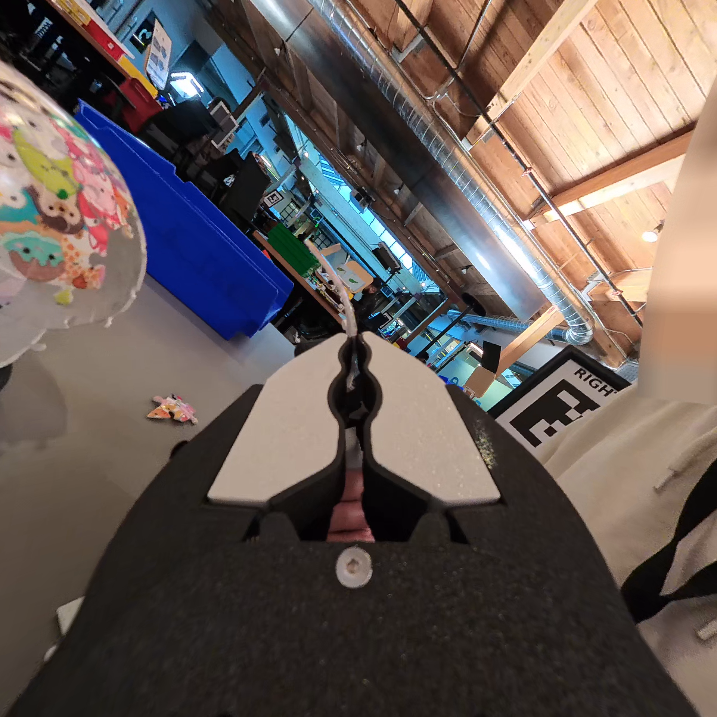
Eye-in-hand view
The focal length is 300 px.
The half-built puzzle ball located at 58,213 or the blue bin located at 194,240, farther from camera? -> blue bin
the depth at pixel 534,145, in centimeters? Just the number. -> 331.9
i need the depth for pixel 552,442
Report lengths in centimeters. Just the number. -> 38.6
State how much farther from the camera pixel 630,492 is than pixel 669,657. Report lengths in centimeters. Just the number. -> 7.6
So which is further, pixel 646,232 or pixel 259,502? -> pixel 646,232
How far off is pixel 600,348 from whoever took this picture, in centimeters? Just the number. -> 427.4
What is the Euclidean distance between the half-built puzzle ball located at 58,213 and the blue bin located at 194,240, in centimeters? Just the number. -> 29.7
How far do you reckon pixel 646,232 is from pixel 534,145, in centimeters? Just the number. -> 148.3
